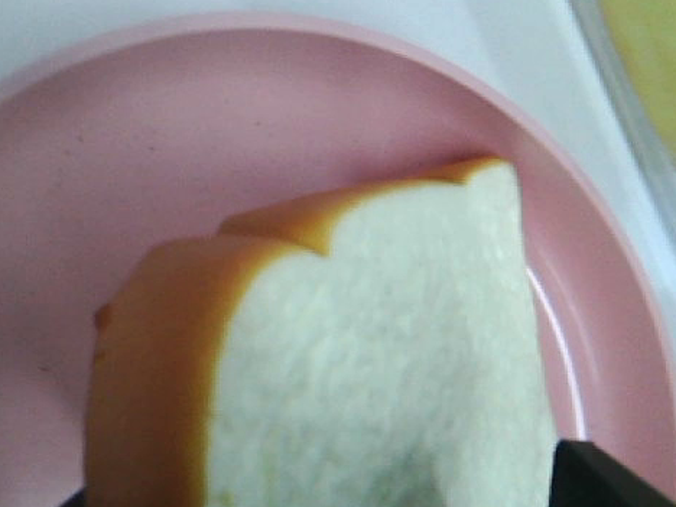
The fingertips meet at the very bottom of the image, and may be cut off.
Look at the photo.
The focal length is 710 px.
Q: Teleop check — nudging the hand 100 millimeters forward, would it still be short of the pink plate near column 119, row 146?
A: no
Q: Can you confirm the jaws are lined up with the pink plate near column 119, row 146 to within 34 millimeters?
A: no
